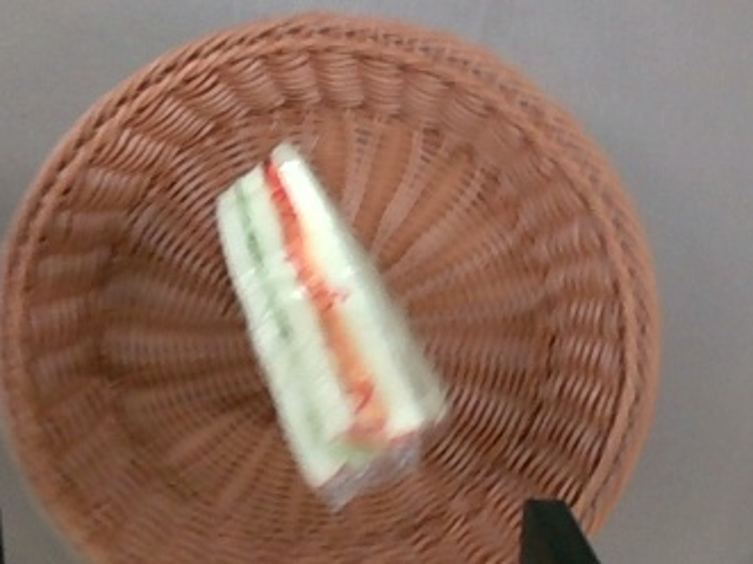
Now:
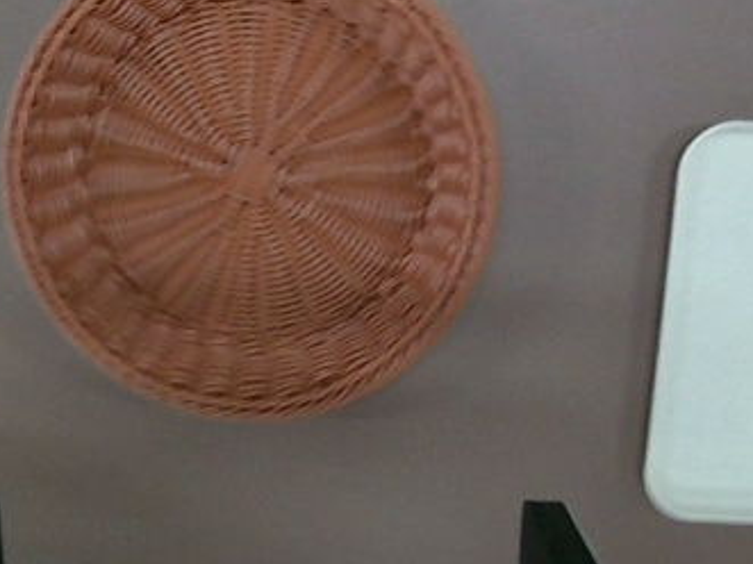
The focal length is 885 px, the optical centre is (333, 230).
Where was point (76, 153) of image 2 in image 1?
[100, 257]
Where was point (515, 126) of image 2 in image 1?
[659, 339]
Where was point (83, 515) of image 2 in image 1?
out of view
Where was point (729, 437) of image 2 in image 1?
out of view
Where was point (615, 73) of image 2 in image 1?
out of view
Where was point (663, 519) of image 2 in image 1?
out of view
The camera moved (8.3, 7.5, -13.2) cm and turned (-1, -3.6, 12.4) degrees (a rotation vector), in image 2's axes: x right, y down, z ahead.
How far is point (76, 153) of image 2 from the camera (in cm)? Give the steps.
Same point in image 1: (100, 257)
Lens distortion: small
With the camera's turn undone = (100, 257) rotated by (1, 3.6, -12.4) degrees = (168, 284)
Parallax in y = 284 - 153 = 131 px
Pixels from centre = 284 - 230 = 54 px
Depth = (focal length * move down - pixels from centre * move ahead) / parallax = (885 * 7.5 - 54 * (-13.2)) / 131 = (6637.5 - (-712.8)) / 131 = 7350.3 / 131 = 56.1 cm
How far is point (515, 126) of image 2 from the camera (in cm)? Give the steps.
Same point in image 1: (659, 339)
Lens distortion: small
With the camera's turn undone = (659, 339) rotated by (1, 3.6, -12.4) degrees = (738, 246)
Parallax in x = 738 - 515 = 223 px
Pixels from centre = 738 - 333 = 405 px
Depth = (focal length * move right - pixels from centre * move ahead) / parallax = (885 * 8.3 - 405 * (-13.2)) / 223 = (7345.5 - (-5346)) / 223 = 12691.5 / 223 = 56.9 cm
